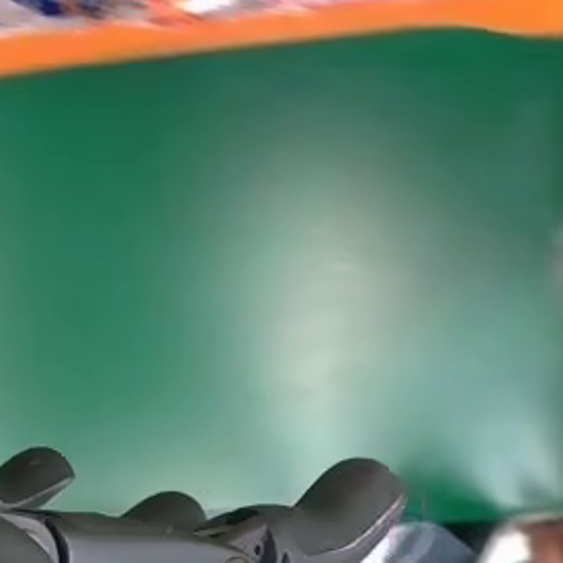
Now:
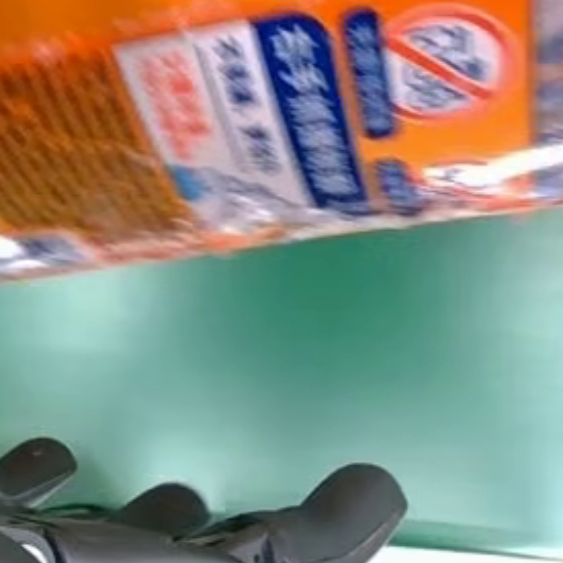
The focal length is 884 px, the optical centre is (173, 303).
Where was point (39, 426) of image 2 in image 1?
out of view
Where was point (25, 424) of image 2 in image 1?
out of view
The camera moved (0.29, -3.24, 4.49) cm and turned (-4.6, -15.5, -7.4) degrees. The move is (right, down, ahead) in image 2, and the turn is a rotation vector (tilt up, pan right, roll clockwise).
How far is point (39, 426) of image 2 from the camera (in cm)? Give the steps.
Match in image 1: out of view, so can't triangulate
Depth ≈ 54.5 cm
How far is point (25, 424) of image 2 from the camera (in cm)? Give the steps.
Match in image 1: out of view, so can't triangulate
Depth ≈ 54.4 cm
